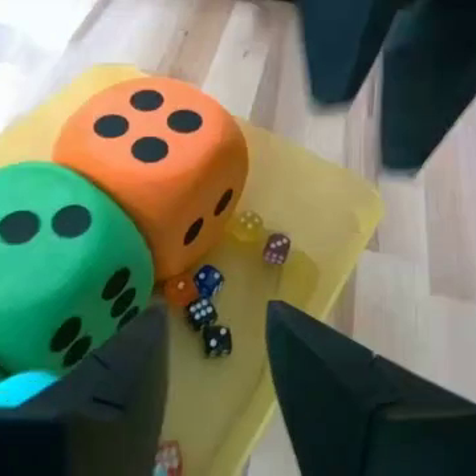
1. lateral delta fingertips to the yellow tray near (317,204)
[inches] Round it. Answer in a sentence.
For the fingers to line up with the yellow tray near (317,204), the hand should shift 3in right.
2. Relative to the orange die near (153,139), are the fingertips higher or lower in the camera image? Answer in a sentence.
The fingertips are lower in the camera image.
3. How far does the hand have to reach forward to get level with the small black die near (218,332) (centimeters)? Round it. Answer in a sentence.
Along the tool axis, the small black die near (218,332) sits beyond the tool tip by 10cm.
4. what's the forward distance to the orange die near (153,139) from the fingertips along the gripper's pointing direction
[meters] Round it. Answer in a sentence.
Looking down the gripper's axis, the fingertips are behind the orange die near (153,139) by 0.11m.
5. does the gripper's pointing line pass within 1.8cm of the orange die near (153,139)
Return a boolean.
False
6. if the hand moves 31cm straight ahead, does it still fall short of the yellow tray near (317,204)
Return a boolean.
False
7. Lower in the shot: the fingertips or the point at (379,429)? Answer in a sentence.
In the shot, the point at (379,429) appears lower than the fingertips.
